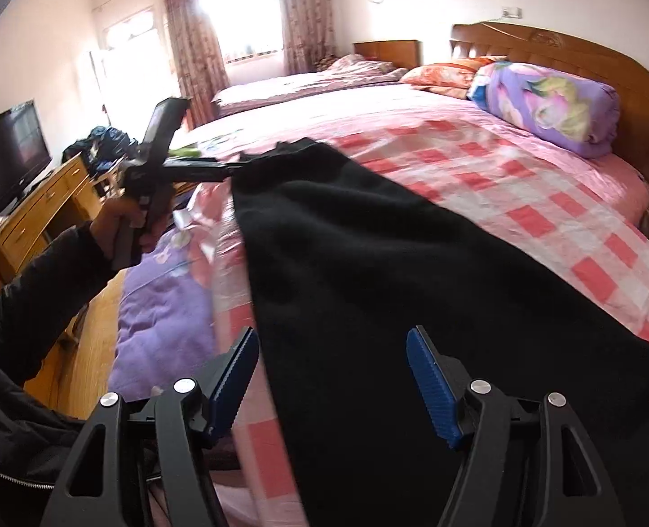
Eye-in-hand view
In this image, the depth of the point at <448, 80> is roughly 126.2 cm.
The point at <505, 85> has a depth from the camera of 85.9 cm.
The photo places the point at <361, 34> at a depth of 283.4 cm.
The range from the camera to the point at <186, 272> is 43.6 cm.
Of the point at <455, 219> and the point at <156, 252>, nearest the camera position is the point at <455, 219>.
The distance from the camera to the point at <414, 401> is 15.9 cm.
